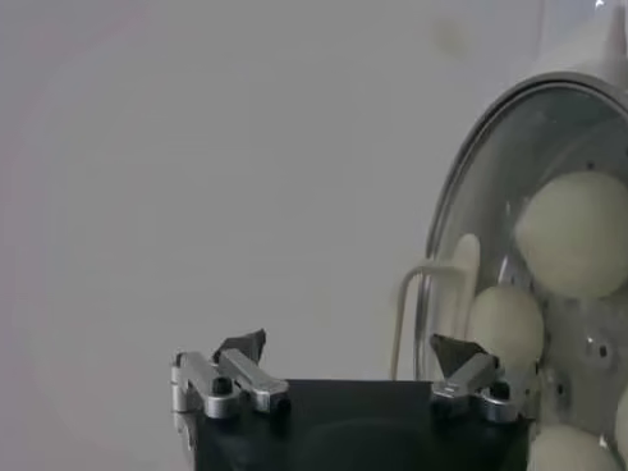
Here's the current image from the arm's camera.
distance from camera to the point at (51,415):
23.0 inches.
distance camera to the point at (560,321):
11.4 inches.
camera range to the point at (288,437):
5.3 inches.
